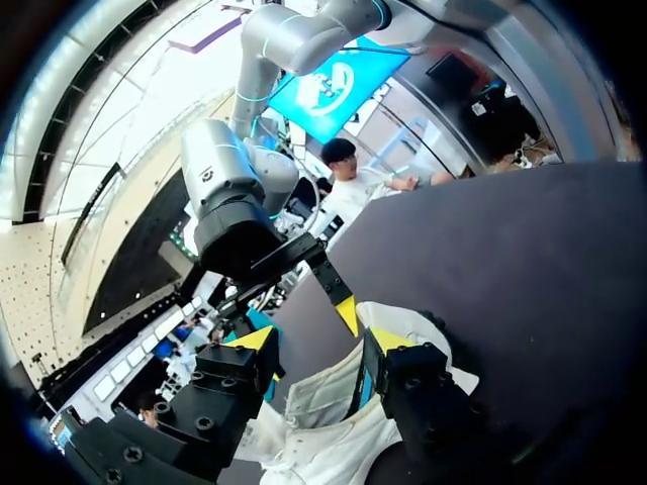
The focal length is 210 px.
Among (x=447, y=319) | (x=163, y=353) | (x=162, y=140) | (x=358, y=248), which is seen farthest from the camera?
(x=163, y=353)

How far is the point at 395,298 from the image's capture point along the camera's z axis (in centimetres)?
32.9

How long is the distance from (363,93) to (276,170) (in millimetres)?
1400

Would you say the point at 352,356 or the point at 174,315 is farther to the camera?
the point at 174,315

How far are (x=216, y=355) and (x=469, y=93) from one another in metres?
2.201

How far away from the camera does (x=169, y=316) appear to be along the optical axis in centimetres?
517.2

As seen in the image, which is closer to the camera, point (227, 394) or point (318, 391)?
point (227, 394)

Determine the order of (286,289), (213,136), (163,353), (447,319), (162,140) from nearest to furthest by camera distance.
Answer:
1. (447,319)
2. (213,136)
3. (286,289)
4. (162,140)
5. (163,353)

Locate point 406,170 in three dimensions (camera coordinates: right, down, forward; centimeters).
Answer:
(89.7, -81.4, 203.3)

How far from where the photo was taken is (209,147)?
0.235 metres

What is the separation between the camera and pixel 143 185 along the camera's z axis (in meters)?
4.065

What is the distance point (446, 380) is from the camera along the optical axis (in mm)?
59

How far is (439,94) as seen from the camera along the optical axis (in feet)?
3.866

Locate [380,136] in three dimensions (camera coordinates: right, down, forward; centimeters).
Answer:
(106.4, -200.3, 341.3)

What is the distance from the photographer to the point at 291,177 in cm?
34.5

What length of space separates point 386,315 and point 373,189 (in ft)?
4.490

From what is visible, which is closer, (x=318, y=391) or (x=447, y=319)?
(x=318, y=391)

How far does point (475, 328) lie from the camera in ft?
0.536

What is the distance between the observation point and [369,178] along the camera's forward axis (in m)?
1.421

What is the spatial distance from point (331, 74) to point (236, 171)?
1553mm

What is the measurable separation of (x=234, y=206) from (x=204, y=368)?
12.5 centimetres

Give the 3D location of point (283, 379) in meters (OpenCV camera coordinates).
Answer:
(-0.090, 0.311, 0.429)

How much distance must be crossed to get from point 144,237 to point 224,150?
22.266 ft
